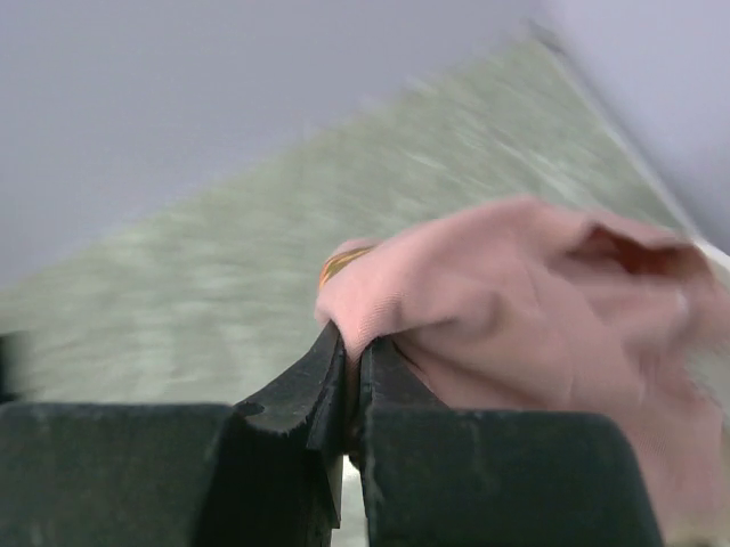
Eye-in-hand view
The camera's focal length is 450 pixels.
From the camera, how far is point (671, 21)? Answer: 37.7 cm
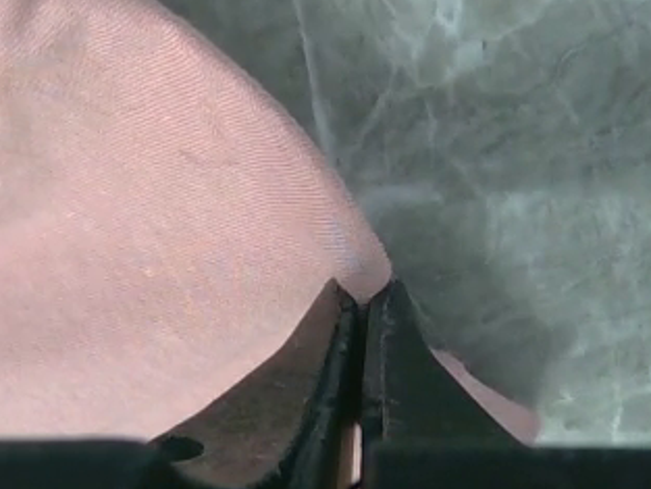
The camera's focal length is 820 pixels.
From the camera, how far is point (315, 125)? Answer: 16.2 cm
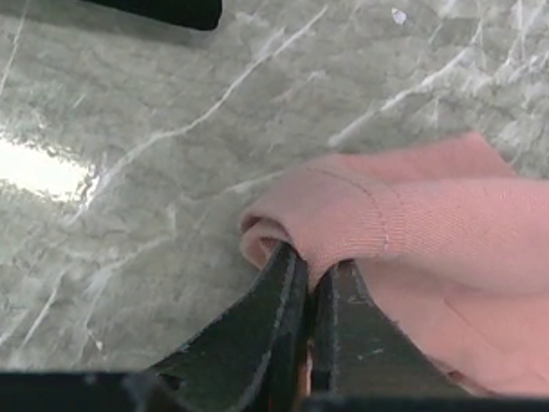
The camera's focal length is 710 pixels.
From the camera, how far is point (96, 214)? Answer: 25.8 cm
